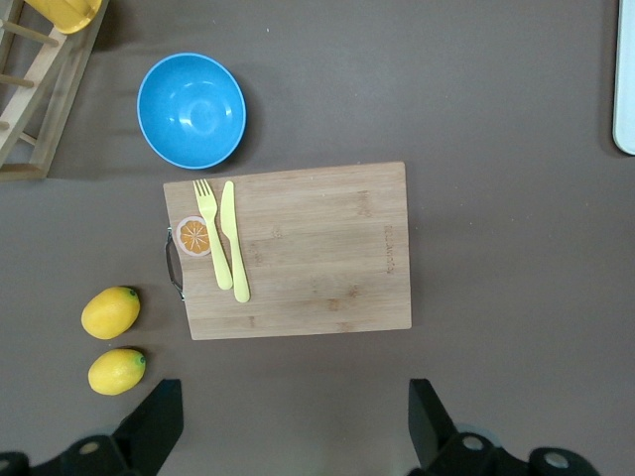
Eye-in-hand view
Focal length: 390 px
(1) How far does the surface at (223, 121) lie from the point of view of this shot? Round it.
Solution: As far as I can tell, the surface at (223, 121) is 51 centimeters from the camera.
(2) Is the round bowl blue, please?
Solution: Yes, the round bowl is blue.
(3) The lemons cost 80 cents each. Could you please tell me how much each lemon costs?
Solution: 80 cents
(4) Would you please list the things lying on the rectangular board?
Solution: Fork, knife, orange slice
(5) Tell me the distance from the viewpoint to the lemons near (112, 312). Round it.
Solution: The camera is separated from the lemons near (112, 312) by 54 centimeters.
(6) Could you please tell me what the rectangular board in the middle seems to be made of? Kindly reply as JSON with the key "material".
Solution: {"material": "wood"}
